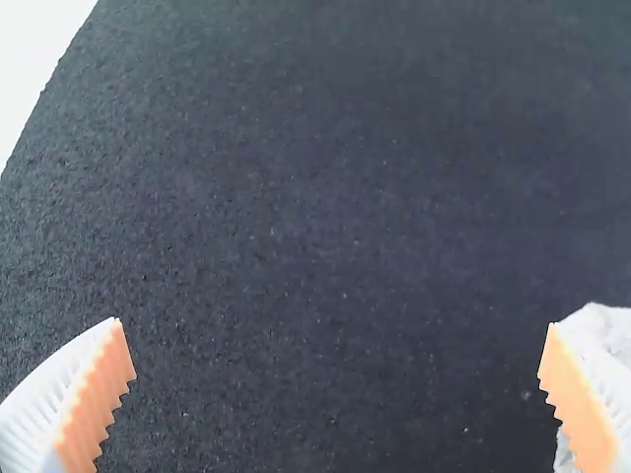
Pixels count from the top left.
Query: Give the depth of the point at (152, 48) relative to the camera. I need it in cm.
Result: approx. 33.8 centimetres
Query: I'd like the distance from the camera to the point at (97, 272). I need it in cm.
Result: approx. 23.7 centimetres
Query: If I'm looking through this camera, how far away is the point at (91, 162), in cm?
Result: approx. 27.5 centimetres
